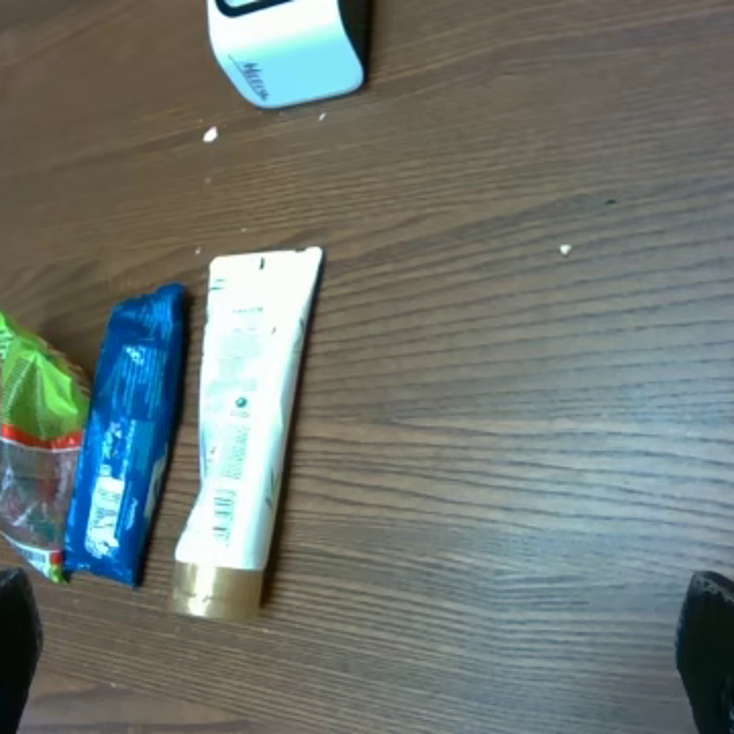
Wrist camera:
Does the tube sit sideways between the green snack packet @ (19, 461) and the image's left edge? No.
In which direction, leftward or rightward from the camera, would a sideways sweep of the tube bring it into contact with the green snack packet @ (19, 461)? Leftward.
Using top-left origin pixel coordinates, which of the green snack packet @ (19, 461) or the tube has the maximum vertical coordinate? The green snack packet.
